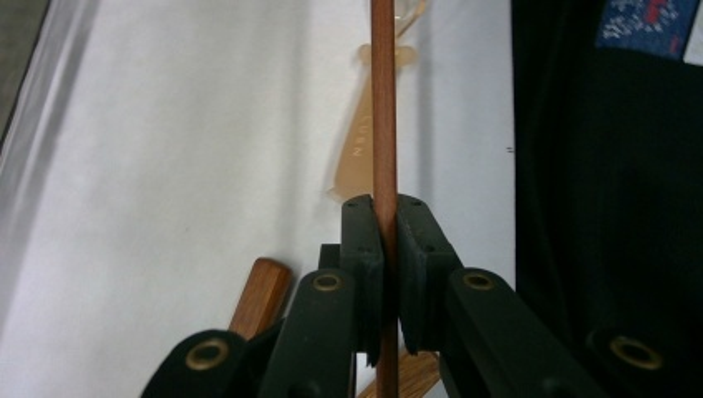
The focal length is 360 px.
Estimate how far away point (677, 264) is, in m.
0.16
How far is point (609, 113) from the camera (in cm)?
18.9
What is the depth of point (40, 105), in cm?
17.7
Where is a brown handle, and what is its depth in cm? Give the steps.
Pixel: (262, 299)
Edges: (242, 292), (280, 307)
Span in the image = sqrt((280 - 242)**2 + (307 - 292)**2) = 41 px
True span ~ 1.6 cm
Distance = focal length * true span / span in the image = 360 * 1.6 / 41 = 14.0 cm
